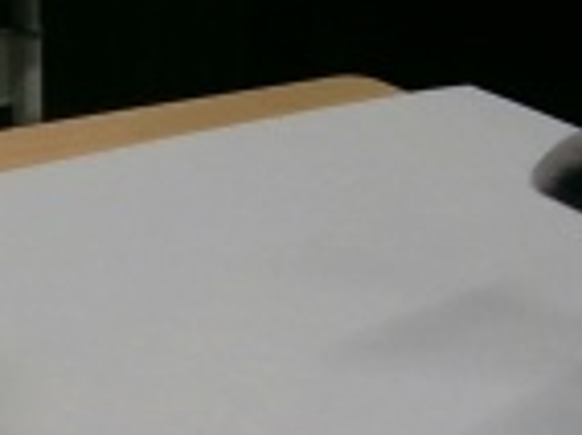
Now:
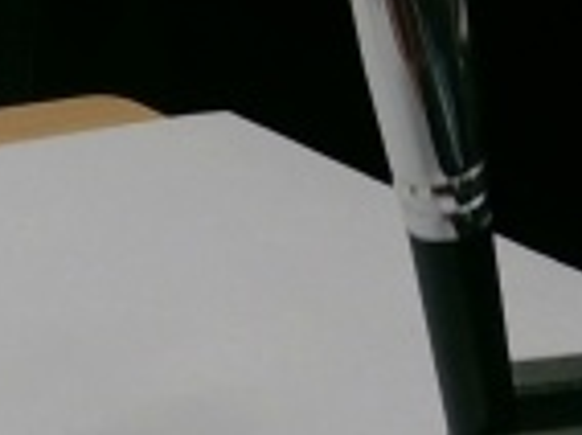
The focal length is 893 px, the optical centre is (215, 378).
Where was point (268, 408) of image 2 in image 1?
[546, 319]
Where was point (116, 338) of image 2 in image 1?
[412, 263]
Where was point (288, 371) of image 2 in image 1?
[559, 293]
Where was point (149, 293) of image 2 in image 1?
[430, 231]
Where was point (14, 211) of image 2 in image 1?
[306, 167]
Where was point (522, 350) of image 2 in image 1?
out of view
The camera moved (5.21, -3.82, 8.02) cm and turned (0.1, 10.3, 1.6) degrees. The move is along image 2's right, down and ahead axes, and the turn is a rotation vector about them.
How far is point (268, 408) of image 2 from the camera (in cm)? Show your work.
Match in image 1: (546, 319)
Lens distortion: small
Corrected for the turn = (546, 319) rotated by (-0.1, -10.3, -1.6) degrees = (371, 317)
Disparity in x = 371 − 268 = 103 px
Pixels from centre = 371 − 215 = 156 px
Depth = (focal length × move right − pixels from centre × move ahead) ÷ disparity = (893 × 5.21 − 156 × 8.02) ÷ 103 = (4652.53 − 1251.12) ÷ 103 = 3401.41 ÷ 103 = 33.0 cm
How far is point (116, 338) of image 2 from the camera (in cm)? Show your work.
Match in image 1: (412, 263)
Lens distortion: small
Corrected for the turn = (412, 263) rotated by (-0.1, -10.3, -1.6) degrees = (245, 264)
Disparity in x = 245 − 116 = 129 px
Pixels from centre = 245 − 215 = 30 px
Depth = (focal length × move right − pixels from centre × move ahead) ÷ disparity = (893 × 5.21 − 30 × 8.02) ÷ 129 = (4652.53 − 240.6) ÷ 129 = 4411.93 ÷ 129 = 34.2 cm
